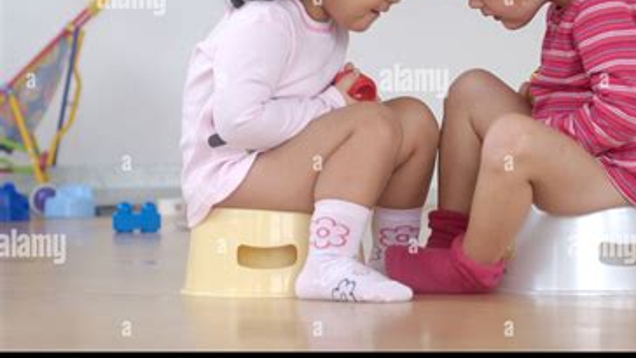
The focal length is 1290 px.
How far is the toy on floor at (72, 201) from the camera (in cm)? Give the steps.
Endpoints: (44, 202), (95, 202)
True size ~ 13.5 cm
Size in the image = 95 - 44 = 51 px
Distance = focal length * true size / size in the image = 1290 * 13.5 / 51 = 341.5 cm
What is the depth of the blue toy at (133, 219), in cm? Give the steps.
Endpoints: (111, 217), (160, 217)
True size ~ 11.2 cm
Size in the image = 160 - 111 = 49 px
Distance = focal length * true size / size in the image = 1290 * 11.2 / 49 = 294.9 cm
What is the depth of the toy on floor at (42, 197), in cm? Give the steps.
Endpoints: (50, 183), (33, 212)
True size ~ 9.0 cm
Size in the image = sqrt((50 - 33)**2 + (212 - 183)**2) = 34 px
Distance = focal length * true size / size in the image = 1290 * 9.0 / 34 = 341.5 cm
